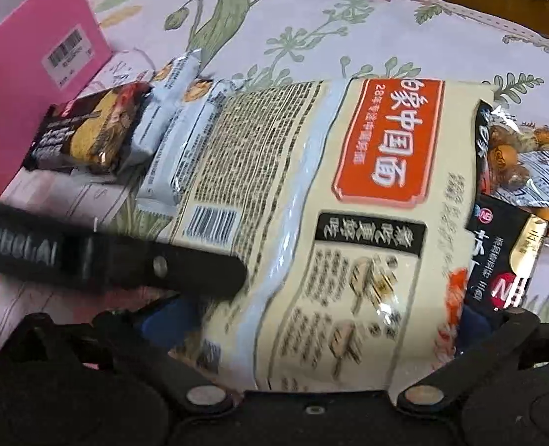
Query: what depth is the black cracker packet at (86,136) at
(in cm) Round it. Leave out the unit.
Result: 21
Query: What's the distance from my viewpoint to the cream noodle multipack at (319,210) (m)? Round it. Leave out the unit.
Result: 0.14
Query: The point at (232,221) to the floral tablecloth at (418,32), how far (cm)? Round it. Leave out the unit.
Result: 24
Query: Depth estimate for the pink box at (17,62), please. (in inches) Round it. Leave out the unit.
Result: 9
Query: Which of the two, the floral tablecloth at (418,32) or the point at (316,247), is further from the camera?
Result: floral tablecloth at (418,32)
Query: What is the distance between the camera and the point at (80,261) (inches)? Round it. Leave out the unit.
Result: 3
